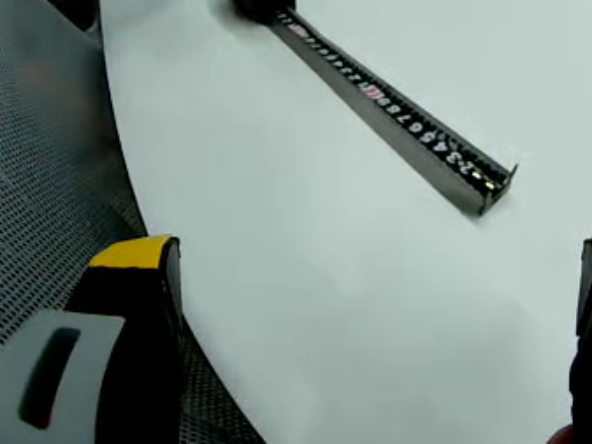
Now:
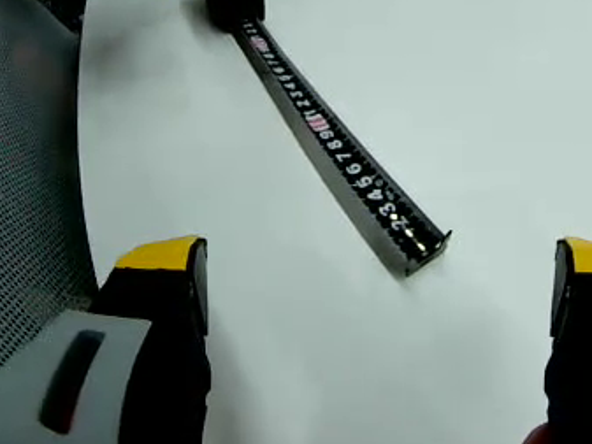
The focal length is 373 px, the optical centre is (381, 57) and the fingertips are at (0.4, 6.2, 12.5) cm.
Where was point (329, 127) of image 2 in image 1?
[384, 95]
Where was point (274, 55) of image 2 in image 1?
[315, 39]
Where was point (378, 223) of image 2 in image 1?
[446, 171]
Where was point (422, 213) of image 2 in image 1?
[485, 156]
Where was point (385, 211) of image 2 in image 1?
[452, 159]
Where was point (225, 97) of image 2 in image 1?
[273, 81]
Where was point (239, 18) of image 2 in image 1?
[272, 9]
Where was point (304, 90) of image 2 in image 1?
[352, 66]
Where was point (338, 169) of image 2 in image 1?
[400, 129]
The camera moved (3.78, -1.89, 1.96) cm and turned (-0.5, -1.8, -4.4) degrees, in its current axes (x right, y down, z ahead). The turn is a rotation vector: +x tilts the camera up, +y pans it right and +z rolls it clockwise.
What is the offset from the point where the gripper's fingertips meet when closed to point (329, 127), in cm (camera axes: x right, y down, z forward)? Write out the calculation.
Match in image 1: (384, 95)
Lens distortion: small
Without the rotation = (384, 95) rotated by (0.5, 1.8, 4.4) degrees = (393, 92)
Parallax in x = 393 - 329 = 64 px
Pixels from centre = 393 - 381 = 12 px
Depth = (focal length * move right - pixels from centre * move ahead) / parallax = (373 * 3.78 - 12 * 1.96) / 64 = (1409.94 - 23.52) / 64 = 1386.42 / 64 = 21.7 cm
Right of the camera = (x - centre x) * depth / focal length = (329 - 381) * 21.7 / 373 = -3.0 cm
Down from the camera = (y - centre y) * depth / focal length = (127 - 57) * 21.7 / 373 = 4.1 cm
From the fingertips = (right, down, depth) - fingertips = (-3.0, 4.1, 21.7) - (0.4, 6.2, 12.5) = (-3.4, -2.1, 9.2) cm
Would closing now pinch that exact spot? no
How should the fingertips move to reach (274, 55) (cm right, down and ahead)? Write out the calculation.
Match in image 1: (315, 39)
Lens distortion: small
Without the rotation = (315, 39) rotated by (0.5, 1.8, 4.4) degrees = (329, 31)
Parallax in x = 329 - 274 = 55 px
Pixels from centre = 329 - 381 = -52 px
Depth = (focal length * move right - pixels from centre * move ahead) / parallax = (373 * 3.78 - (-52) * 1.96) / 55 = (1409.94 - (-101.92)) / 55 = 1511.86 / 55 = 27.5 cm
Right of the camera ~ -8.1 cm
Down from the camera ~ -0.1 cm
From the fingertips = (right, down, depth) - fingertips = (-8.1, -0.1, 27.5) - (0.4, 6.2, 12.5) = (-8.5, -6.3, 15.0) cm
Would closing now pinch that exact spot? no
